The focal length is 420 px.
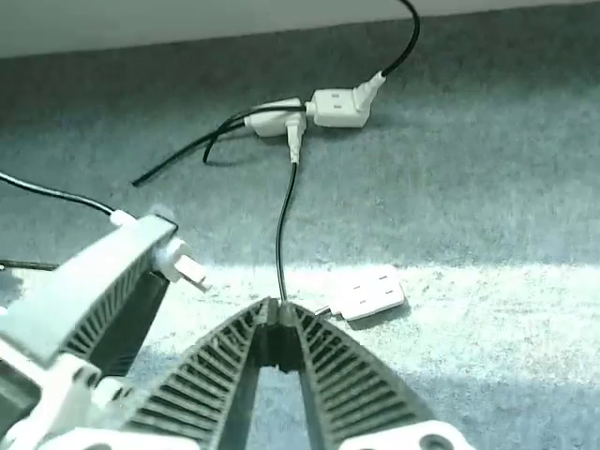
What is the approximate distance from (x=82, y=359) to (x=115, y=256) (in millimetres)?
36

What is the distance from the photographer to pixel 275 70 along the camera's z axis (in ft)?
1.43

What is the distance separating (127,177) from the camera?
42.2cm

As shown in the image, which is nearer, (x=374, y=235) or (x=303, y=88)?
(x=374, y=235)

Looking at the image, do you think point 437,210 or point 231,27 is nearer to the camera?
point 437,210

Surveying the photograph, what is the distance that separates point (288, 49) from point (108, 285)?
0.37 meters

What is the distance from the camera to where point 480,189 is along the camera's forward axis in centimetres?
35.6

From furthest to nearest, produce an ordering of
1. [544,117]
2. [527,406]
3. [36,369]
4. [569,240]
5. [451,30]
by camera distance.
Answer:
[451,30] → [544,117] → [569,240] → [527,406] → [36,369]

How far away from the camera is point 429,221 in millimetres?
353

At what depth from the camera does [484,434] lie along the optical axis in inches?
11.63

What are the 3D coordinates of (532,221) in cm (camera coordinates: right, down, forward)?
(17.7, -0.3, 33.9)

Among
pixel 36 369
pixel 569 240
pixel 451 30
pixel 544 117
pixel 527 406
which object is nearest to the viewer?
pixel 36 369

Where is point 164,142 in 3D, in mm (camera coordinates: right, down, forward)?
(-149, -85, 430)

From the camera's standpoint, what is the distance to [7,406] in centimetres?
11.6

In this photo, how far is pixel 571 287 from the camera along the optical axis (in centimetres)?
31.8

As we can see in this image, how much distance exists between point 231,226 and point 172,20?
242 millimetres

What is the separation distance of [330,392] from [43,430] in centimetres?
8.5

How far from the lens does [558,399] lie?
29.5 centimetres

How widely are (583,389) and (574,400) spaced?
0.01m

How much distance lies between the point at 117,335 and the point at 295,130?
0.25 metres

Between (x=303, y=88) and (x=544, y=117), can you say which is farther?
(x=303, y=88)

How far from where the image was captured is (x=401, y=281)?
0.34m

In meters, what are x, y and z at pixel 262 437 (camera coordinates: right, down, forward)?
(-0.036, 0.159, 0.318)
